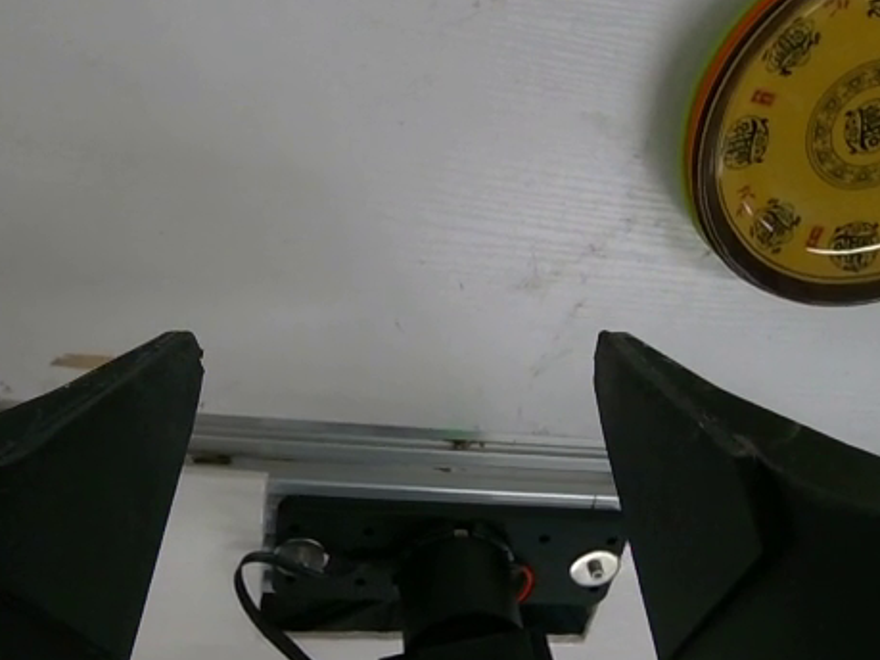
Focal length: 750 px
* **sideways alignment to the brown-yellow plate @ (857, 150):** right 18.7 cm
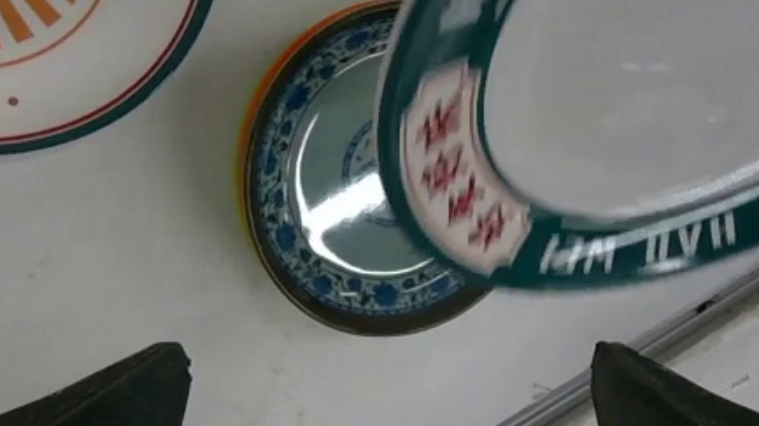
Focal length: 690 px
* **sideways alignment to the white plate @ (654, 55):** right 6.2 cm
